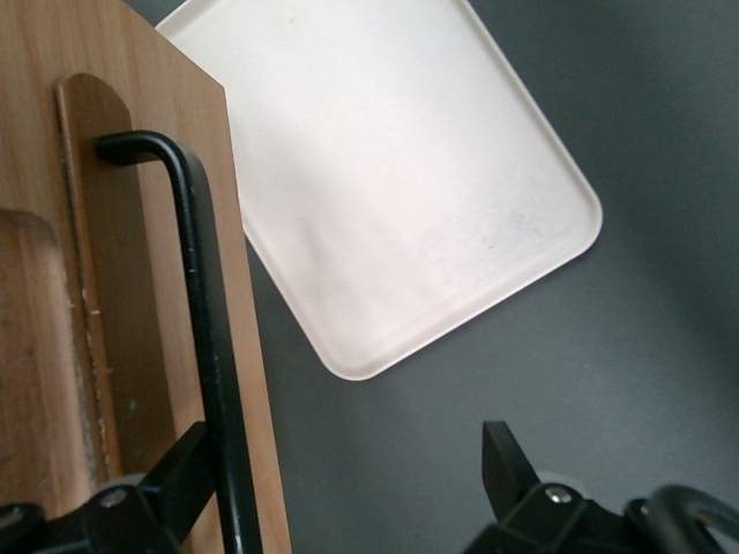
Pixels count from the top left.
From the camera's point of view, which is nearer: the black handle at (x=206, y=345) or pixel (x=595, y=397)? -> black handle at (x=206, y=345)
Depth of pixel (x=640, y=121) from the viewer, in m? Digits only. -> 0.361
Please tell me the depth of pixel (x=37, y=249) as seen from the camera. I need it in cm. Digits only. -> 13.4
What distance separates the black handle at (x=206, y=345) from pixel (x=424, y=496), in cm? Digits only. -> 33.8
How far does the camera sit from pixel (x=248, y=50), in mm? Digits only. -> 414
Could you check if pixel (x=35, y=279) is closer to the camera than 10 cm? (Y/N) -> N
